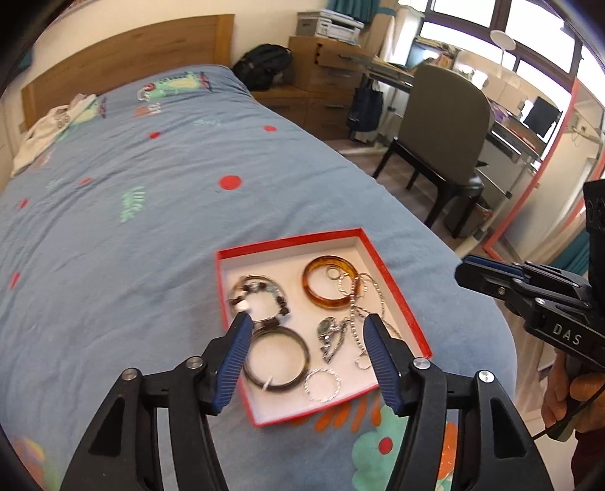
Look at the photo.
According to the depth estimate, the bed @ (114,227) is 0.30 metres from the camera.
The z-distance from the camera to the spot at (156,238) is 0.30 metres.
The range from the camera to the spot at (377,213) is 0.42 metres.
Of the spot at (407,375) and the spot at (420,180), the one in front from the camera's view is the spot at (407,375).
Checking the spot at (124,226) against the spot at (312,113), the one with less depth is the spot at (124,226).
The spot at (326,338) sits 0.26 metres from the camera.
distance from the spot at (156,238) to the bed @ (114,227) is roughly 0.11 metres
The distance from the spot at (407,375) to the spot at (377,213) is 0.39 metres.
